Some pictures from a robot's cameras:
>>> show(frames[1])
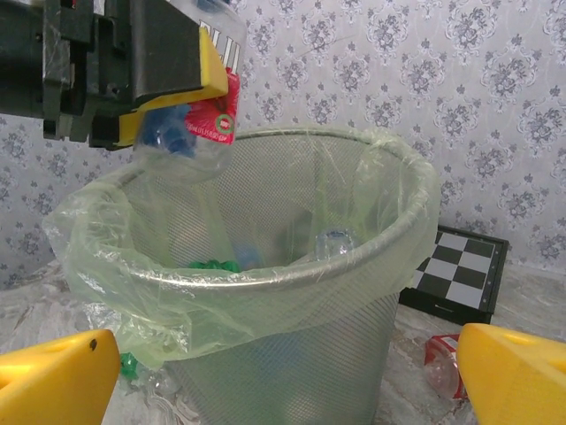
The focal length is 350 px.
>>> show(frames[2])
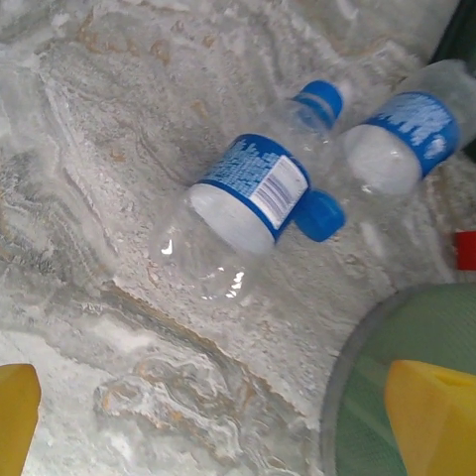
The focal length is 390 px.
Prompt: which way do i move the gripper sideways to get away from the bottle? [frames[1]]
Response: Right.

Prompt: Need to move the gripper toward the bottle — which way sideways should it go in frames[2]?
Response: Right.

